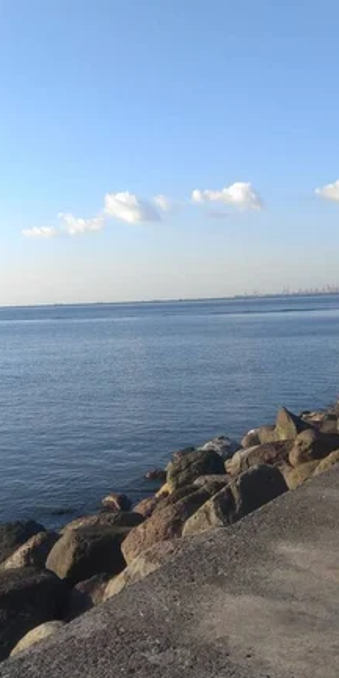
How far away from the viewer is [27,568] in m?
7.75

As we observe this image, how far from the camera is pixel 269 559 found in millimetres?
4910

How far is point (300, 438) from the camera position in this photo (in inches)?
437

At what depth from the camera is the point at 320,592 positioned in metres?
4.32

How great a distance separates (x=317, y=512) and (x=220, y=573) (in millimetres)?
1622

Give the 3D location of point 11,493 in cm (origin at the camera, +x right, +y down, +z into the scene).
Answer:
(-359, 353, 1591)

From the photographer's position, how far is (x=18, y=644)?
5.83 metres

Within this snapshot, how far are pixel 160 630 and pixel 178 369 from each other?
36037 mm

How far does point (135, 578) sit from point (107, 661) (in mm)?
2757

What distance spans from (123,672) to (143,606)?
2.50ft

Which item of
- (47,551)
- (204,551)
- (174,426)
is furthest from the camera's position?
(174,426)

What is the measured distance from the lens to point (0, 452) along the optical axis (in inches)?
799

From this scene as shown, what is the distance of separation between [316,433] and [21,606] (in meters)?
6.10

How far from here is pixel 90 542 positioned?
8265 mm

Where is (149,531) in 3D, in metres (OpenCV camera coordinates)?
(-0.23, 2.24, 8.12)

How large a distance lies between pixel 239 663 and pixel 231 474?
28.0 ft

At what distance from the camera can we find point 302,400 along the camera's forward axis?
27.7m

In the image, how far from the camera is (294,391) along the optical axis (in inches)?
1186

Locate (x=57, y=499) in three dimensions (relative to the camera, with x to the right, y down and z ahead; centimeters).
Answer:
(-245, 353, 1527)

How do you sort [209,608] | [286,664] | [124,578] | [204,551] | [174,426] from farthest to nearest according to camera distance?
[174,426] → [124,578] → [204,551] → [209,608] → [286,664]

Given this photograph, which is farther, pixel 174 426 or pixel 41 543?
pixel 174 426

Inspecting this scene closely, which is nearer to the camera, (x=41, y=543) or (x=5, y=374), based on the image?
(x=41, y=543)

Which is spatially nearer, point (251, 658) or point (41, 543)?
point (251, 658)
